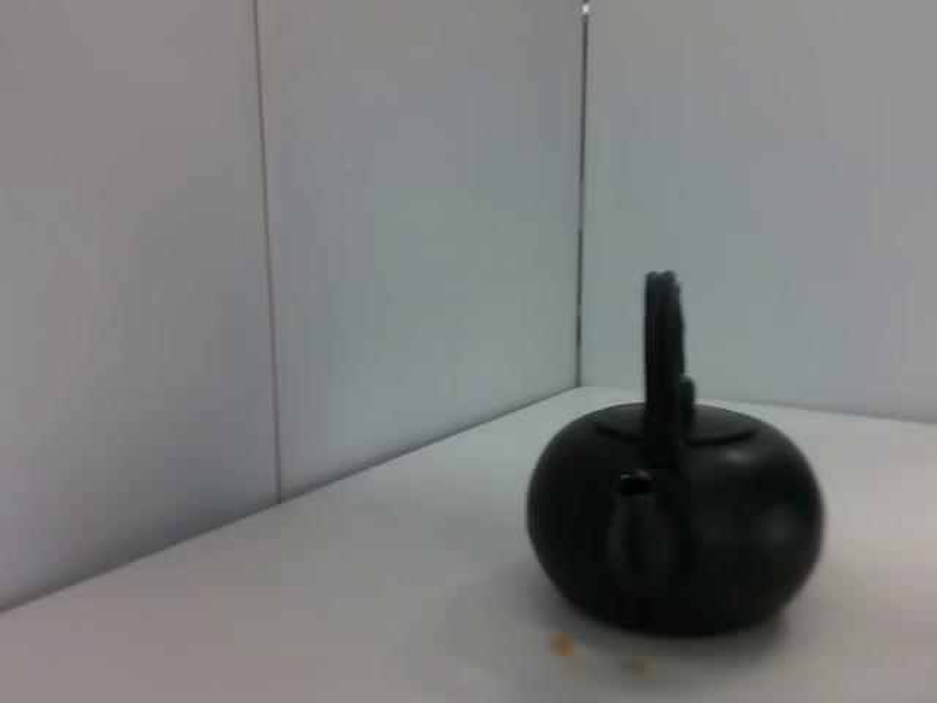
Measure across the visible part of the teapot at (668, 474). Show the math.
Actual size ≈ 11.7 cm
Edges: (541, 565), (749, 417)
Size in the image = √((749 − 541)² + (565 − 417)²) = 255 px
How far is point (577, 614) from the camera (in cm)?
42.1
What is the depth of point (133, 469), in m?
0.51
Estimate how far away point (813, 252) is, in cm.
77.5
